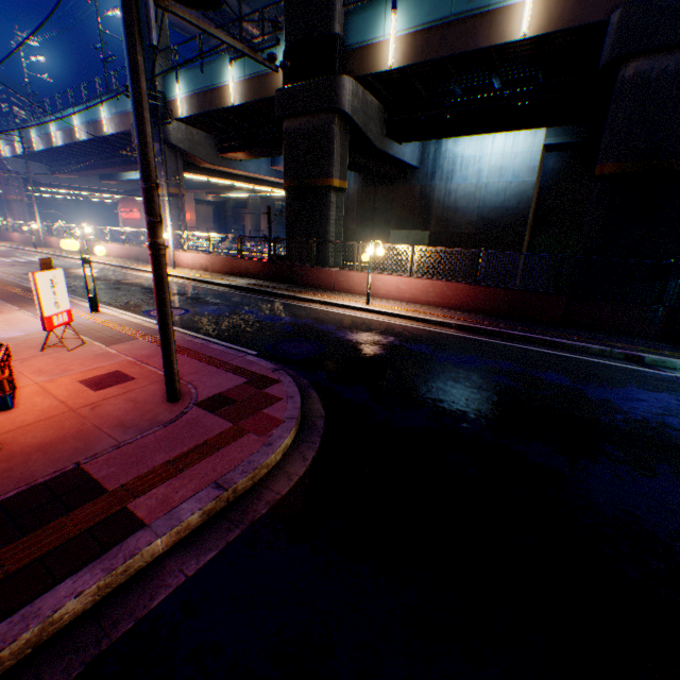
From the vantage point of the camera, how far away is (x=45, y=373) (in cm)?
620

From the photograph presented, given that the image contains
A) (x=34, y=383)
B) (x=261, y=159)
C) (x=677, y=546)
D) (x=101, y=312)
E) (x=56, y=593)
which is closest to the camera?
(x=56, y=593)

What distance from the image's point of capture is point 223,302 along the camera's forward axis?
13.7 meters

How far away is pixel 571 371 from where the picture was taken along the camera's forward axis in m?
7.98

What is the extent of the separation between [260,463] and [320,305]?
10168 mm

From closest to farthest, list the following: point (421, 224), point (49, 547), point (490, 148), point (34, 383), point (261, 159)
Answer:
1. point (49, 547)
2. point (34, 383)
3. point (490, 148)
4. point (421, 224)
5. point (261, 159)

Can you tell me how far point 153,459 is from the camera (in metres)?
4.05

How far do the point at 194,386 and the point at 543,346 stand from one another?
30.0 ft

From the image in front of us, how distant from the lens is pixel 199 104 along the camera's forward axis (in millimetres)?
21031

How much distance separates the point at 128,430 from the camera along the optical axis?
15.1ft

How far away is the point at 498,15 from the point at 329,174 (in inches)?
327

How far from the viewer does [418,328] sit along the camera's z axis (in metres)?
11.0

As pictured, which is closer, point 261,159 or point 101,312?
point 101,312

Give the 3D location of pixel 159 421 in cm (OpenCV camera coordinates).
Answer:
(-257, 116, 485)

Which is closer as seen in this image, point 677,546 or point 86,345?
point 677,546

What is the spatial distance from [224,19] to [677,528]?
4956 centimetres

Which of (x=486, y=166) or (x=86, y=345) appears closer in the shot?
(x=86, y=345)

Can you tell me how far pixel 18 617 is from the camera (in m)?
2.39

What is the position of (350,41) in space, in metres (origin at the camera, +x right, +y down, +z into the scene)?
(0.45, -13.22, 15.08)

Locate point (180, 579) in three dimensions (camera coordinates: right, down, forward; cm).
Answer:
(-136, 204, 290)

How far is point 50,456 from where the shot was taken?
13.2ft

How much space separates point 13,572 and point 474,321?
11.5 metres

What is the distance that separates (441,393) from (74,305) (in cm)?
1193
